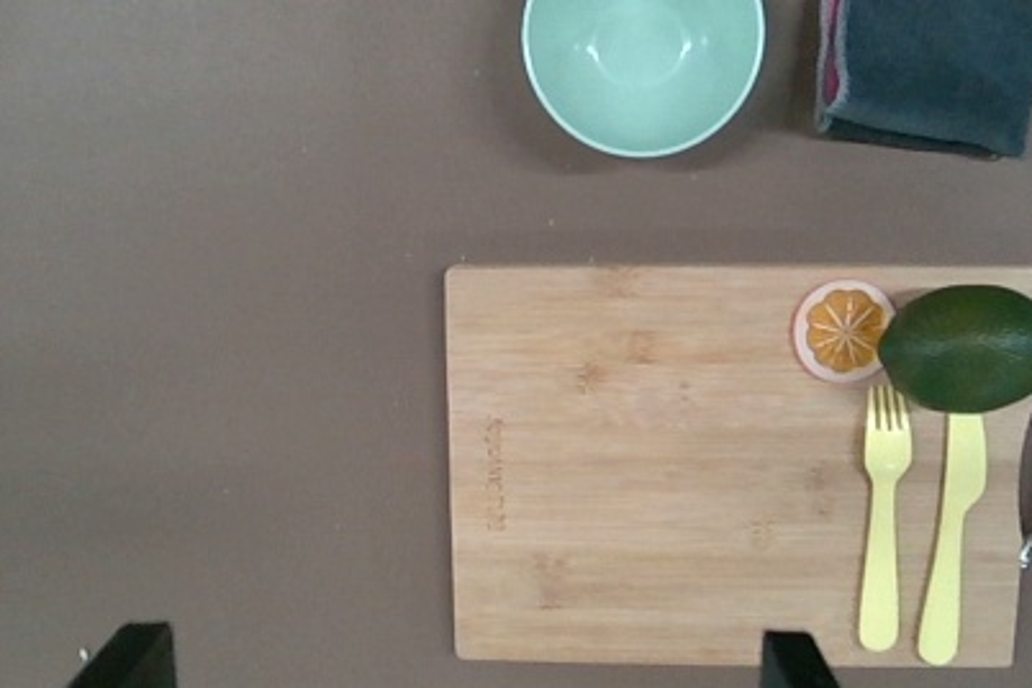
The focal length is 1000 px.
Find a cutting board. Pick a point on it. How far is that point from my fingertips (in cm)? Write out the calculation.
Where the fingertips would meet: pixel (477, 653), depth ≈ 16.4 cm
Cutting board: pixel (658, 486), depth ≈ 57.3 cm
Forward = object depth - fingertip depth = 57.3 - 16.4 = 40.9 cm
Right of the fingertips ≈ 7.7 cm
Down from the fingertips ≈ 5.2 cm
Straight-line distance = √(forward² + right² + down²) = √(40.9² + 7.7² + 5.2²) = 41.9 cm
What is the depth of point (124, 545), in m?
0.615
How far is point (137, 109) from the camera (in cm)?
57.1
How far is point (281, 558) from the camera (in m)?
0.609
